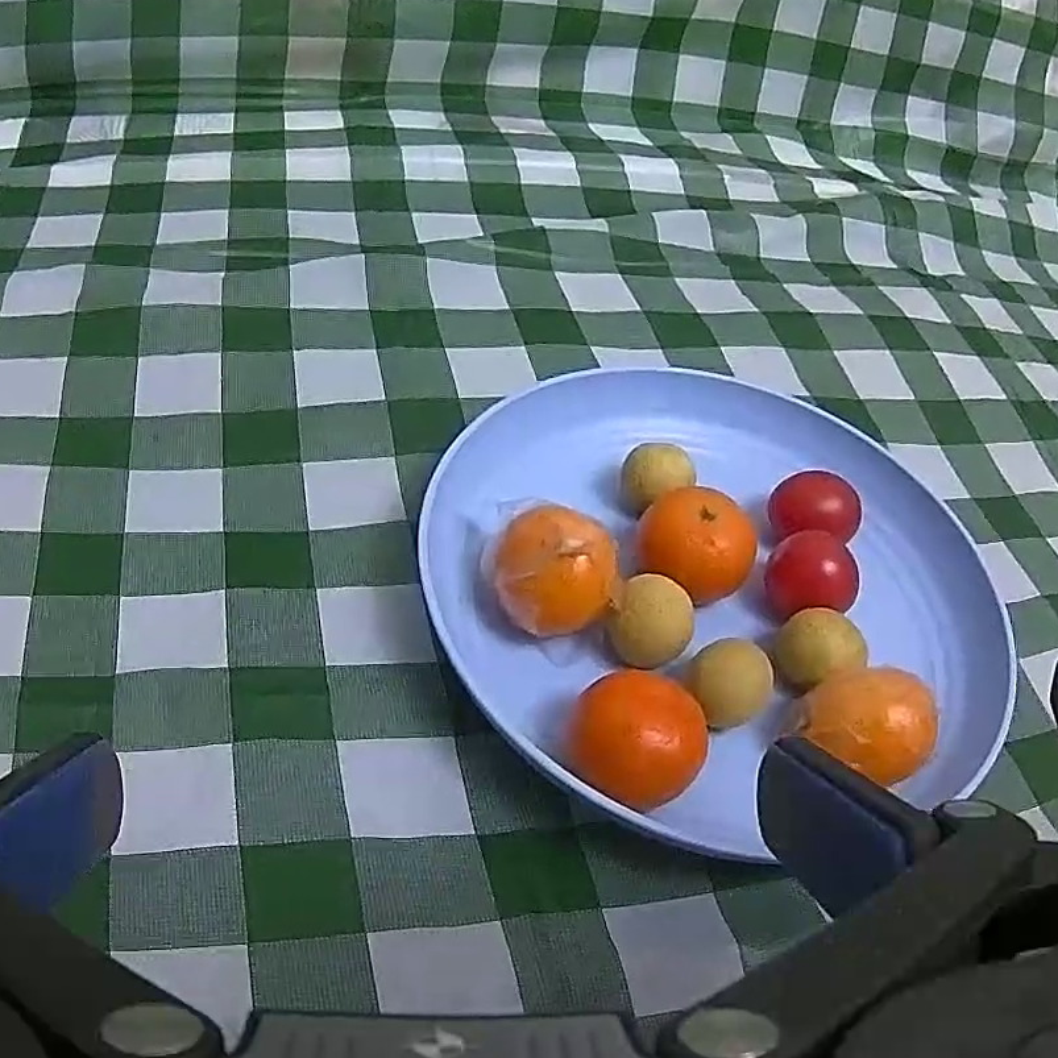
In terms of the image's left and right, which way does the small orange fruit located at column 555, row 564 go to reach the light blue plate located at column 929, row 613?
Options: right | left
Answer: right
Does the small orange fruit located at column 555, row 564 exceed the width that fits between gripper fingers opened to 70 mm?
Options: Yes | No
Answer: No
